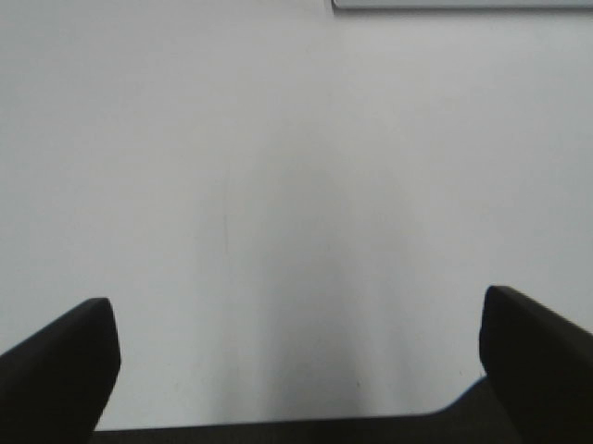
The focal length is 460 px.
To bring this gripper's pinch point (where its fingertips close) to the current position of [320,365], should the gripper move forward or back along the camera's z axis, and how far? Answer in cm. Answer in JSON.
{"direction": "forward", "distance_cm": 19.0}

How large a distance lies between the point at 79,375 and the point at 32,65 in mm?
375

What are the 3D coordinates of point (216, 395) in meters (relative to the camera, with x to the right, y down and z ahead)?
(-0.051, 0.127, 0.301)

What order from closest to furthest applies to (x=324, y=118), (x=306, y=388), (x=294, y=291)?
(x=306, y=388), (x=294, y=291), (x=324, y=118)

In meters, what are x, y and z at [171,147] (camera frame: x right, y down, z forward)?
(-0.100, -0.044, 0.371)

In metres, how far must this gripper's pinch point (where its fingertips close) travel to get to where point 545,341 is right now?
0.058

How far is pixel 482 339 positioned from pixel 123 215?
0.289m

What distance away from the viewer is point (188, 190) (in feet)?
1.175

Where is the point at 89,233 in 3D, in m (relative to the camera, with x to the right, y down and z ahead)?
(-0.152, 0.023, 0.341)

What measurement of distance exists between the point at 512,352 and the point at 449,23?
0.395 m

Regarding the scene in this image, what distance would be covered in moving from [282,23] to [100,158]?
0.662 ft

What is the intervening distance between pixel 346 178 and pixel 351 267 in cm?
7.3

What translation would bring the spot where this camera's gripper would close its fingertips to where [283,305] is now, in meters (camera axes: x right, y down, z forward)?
(-0.008, 0.042, 0.205)

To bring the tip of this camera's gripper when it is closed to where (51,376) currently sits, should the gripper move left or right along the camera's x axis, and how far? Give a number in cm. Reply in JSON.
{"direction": "left", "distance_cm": 4.8}

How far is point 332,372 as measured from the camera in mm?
310

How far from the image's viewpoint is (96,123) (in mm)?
377

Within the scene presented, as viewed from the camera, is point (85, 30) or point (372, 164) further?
point (85, 30)

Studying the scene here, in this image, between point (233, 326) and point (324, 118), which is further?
point (324, 118)

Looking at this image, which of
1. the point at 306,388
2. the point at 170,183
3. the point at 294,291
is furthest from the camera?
the point at 170,183

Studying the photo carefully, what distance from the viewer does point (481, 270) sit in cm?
34.4

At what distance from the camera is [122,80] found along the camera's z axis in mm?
393

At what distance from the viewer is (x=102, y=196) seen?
353 mm

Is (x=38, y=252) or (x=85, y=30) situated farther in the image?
(x=85, y=30)

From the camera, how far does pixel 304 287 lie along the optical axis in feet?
1.089

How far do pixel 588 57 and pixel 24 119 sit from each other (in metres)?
0.496

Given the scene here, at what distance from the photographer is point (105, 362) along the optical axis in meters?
0.112

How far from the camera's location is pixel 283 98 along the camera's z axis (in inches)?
15.52
